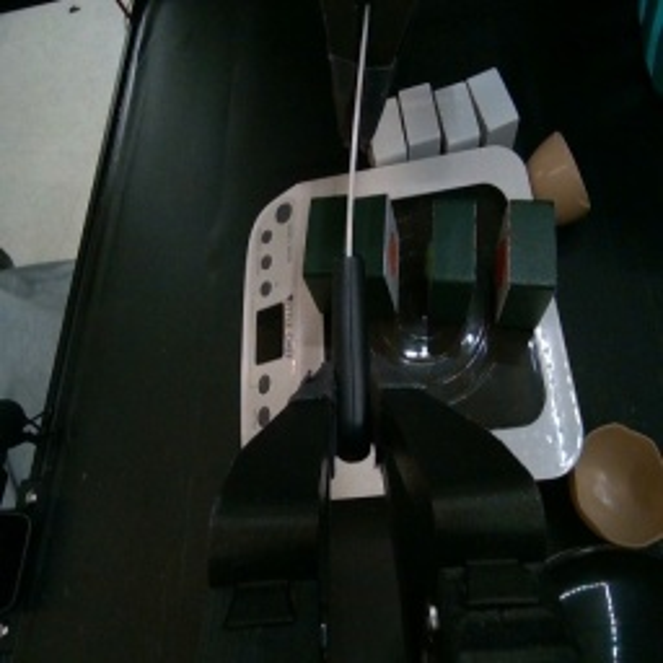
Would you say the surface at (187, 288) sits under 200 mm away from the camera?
no
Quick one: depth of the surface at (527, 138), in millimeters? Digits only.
309
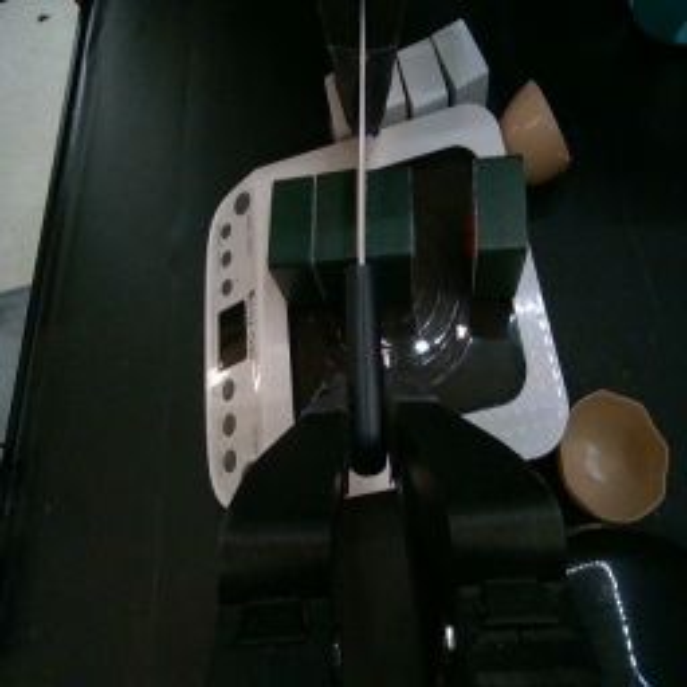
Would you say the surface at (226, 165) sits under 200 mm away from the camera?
no
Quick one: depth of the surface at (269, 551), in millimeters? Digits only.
72
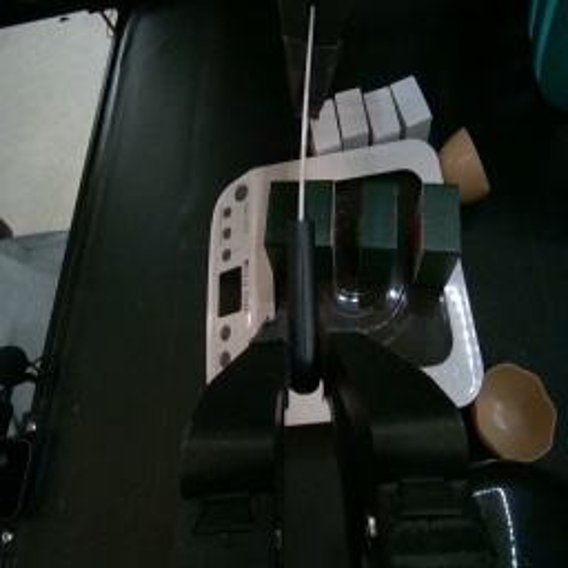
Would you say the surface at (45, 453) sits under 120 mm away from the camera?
no
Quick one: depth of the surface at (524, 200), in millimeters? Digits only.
289
